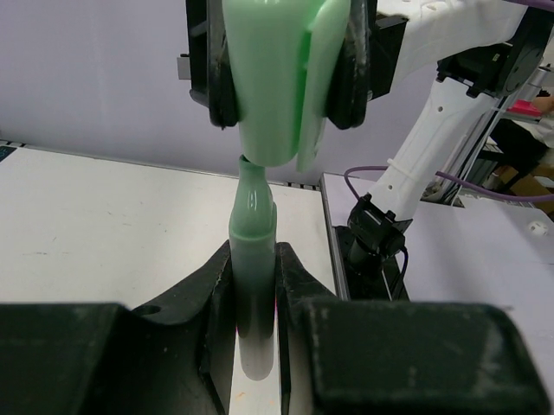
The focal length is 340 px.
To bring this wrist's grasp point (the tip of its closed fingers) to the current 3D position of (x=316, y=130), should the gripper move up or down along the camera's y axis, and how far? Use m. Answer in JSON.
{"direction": "up", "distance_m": 0.035}

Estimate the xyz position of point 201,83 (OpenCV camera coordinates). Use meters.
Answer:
(-0.028, -0.051, 0.136)

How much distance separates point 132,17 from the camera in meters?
0.614

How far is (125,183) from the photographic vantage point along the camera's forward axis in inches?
26.87

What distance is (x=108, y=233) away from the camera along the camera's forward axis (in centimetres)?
57.3

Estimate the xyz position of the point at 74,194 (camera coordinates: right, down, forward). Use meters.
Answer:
(-0.369, -0.031, 0.633)

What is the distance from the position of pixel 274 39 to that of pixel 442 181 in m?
0.846

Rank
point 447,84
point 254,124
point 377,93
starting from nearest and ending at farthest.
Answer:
1. point 254,124
2. point 377,93
3. point 447,84

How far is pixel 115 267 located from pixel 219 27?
1.719ft

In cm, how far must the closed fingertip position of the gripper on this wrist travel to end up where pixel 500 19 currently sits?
34.7

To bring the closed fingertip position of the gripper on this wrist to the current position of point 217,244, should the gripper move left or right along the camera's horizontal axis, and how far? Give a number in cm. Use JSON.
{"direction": "left", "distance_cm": 8.7}

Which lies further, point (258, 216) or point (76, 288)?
point (76, 288)

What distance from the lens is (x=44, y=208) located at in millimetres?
591

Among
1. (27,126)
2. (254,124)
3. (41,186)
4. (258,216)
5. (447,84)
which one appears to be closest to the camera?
(254,124)

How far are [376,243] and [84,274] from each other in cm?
44.0

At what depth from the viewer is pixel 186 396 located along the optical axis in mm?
55

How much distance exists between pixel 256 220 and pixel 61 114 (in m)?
0.798

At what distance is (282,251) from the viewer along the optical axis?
0.419ft

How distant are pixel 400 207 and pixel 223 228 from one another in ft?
1.020

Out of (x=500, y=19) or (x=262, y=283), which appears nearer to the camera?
(x=262, y=283)

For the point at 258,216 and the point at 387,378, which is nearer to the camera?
the point at 387,378

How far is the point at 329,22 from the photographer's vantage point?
6.2 centimetres

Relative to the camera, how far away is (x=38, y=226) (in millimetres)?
559

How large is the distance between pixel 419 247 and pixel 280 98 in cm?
68.9

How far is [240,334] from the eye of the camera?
10.2cm

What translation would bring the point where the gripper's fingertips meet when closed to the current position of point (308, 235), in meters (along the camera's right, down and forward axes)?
(0.078, 0.031, 0.505)

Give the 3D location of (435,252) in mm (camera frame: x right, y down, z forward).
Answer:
(333, 83, 681)
